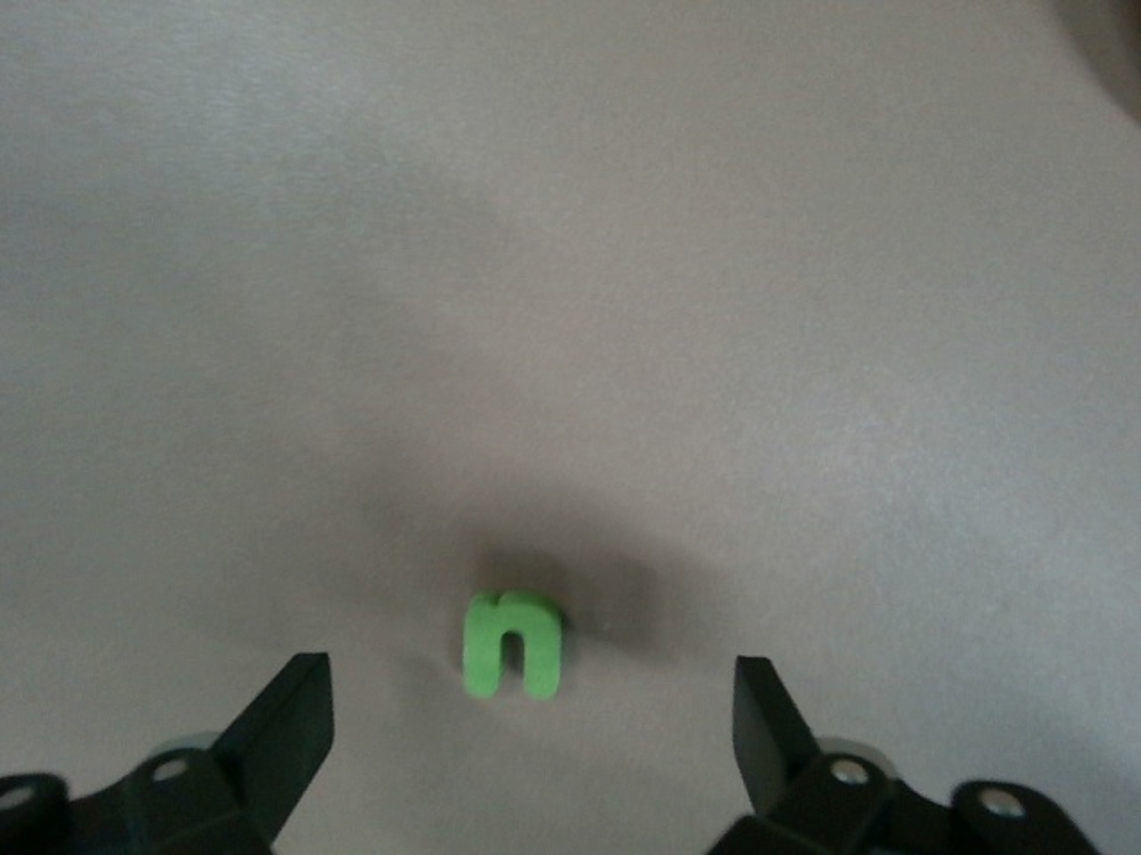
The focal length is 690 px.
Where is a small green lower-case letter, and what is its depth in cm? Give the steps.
Location: (521, 613)
Edge pixels: (464, 644), (560, 644)
Apparent size = 560 - 464 = 96 px
Actual size ≈ 2.3 cm
Depth = focal length × actual size / apparent size = 690 × 2.3 / 96 = 16.5 cm
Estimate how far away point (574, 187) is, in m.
0.158
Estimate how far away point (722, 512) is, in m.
0.168
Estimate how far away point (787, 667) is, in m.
0.173
